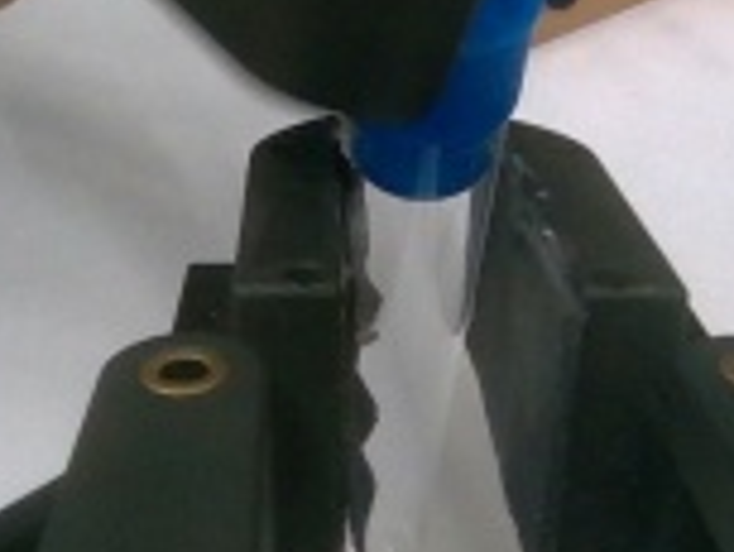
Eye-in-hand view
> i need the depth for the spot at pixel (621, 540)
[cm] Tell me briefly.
About 8.5 cm.
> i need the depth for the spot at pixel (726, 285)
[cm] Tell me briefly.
About 26.7 cm.
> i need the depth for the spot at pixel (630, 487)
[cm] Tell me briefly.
About 8.2 cm.
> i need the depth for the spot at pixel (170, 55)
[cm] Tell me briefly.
About 31.3 cm.
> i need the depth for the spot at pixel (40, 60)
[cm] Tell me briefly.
About 31.1 cm.
